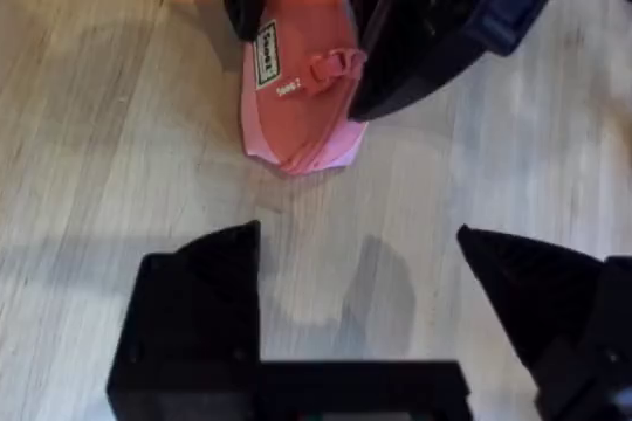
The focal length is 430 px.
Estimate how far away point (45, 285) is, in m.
0.241
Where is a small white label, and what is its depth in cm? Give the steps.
Position in the image: (265, 45)
Endpoints: (265, 25), (268, 83)
Size in pixels = sqrt((268 - 265)^2 + (83 - 25)^2) = 58 px
True size ≈ 3.4 cm
Depth = focal length * true size / size in pixels = 430 * 3.4 / 58 = 25.2 cm
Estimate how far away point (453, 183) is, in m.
0.317
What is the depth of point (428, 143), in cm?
31.8
